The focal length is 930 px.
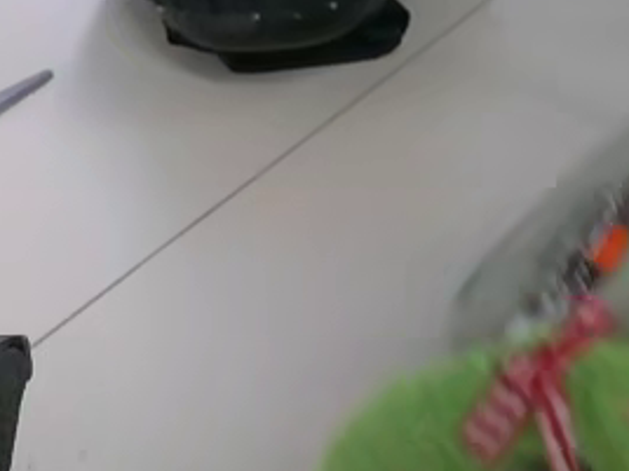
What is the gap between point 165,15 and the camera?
461 millimetres

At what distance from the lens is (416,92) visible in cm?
46.5

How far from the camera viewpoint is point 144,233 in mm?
402

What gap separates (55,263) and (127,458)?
0.111 meters

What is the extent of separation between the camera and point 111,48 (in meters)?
0.513

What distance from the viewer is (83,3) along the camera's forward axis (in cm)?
54.9

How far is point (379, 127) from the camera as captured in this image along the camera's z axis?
1.466 ft

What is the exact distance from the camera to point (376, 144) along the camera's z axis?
1.437 ft

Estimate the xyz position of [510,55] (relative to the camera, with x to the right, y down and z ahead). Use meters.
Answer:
(0.098, -0.090, 0.483)

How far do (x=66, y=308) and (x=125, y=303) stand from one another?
0.025 meters

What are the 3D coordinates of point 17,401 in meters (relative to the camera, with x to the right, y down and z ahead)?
(-0.031, 0.017, 0.094)

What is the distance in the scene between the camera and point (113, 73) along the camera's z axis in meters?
0.495

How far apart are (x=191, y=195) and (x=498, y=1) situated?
21.4 centimetres

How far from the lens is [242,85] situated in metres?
0.480

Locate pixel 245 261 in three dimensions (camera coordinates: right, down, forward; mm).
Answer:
(-29, 11, 385)
